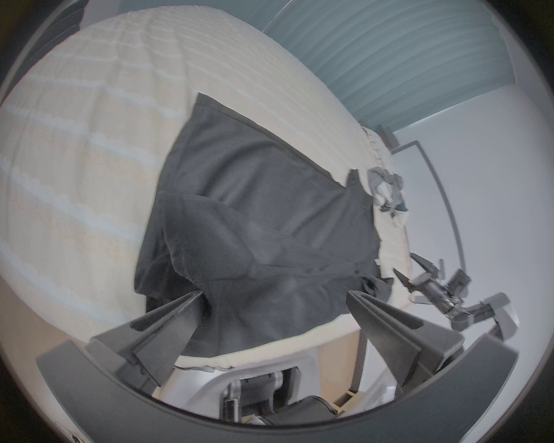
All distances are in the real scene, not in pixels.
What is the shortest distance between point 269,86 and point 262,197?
34.6cm

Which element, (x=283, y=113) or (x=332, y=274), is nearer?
(x=332, y=274)

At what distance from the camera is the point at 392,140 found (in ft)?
4.347

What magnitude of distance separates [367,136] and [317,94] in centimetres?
90.3

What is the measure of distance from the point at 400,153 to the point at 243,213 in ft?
6.333

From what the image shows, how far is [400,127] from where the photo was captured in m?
1.346

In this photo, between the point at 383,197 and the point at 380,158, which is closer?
the point at 383,197

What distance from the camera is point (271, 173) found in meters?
0.226

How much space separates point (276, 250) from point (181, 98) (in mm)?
256

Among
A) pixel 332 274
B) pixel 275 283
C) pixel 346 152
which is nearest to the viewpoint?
pixel 275 283

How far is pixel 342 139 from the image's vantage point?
56.1cm

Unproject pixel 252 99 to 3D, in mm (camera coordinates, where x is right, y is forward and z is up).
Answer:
(-48, 255, 252)

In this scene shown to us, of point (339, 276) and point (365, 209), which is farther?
point (365, 209)

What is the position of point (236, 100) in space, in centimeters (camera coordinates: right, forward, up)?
(-7.3, 22.6, 22.5)

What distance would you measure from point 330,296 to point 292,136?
331mm

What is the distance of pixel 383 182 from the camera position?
588 mm

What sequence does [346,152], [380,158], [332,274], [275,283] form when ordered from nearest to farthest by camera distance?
[275,283] < [332,274] < [346,152] < [380,158]

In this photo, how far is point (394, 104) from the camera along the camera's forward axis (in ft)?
3.633

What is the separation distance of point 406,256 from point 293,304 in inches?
48.81

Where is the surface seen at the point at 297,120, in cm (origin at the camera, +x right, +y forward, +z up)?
(5.4, 34.3, 26.2)

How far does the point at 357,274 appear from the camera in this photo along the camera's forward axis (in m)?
0.309

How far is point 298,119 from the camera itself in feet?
1.160

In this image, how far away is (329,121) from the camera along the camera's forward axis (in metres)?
0.523
